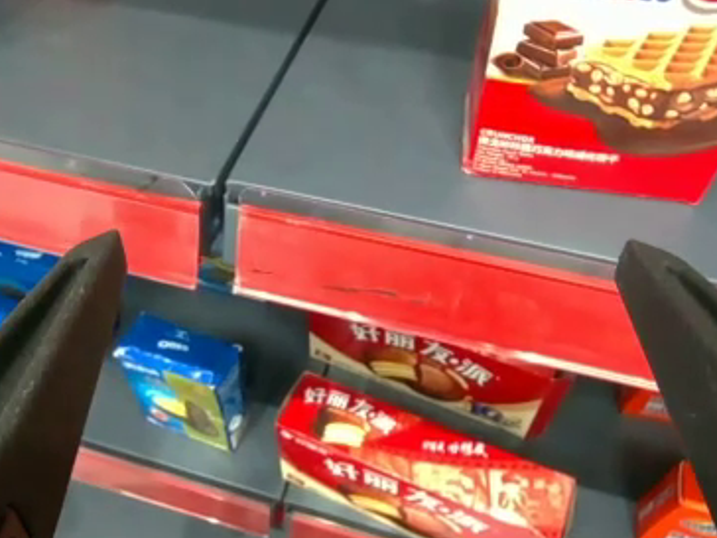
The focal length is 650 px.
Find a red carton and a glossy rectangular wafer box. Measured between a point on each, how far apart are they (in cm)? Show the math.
Red carton: at (505, 395), depth ≈ 60.0 cm
Glossy rectangular wafer box: at (465, 495), depth ≈ 50.0 cm
Offset across the image ≈ 8.3 cm
Depth offset = 60.0 - 50.0 = 10.0 cm
Straight-line distance = sqrt(offset across the image^2 + depth offset^2) = sqrt(8.3^2 + 10.0^2) = 13.0 cm
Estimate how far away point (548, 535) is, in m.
0.48
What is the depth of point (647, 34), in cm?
22.2
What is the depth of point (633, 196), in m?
0.28
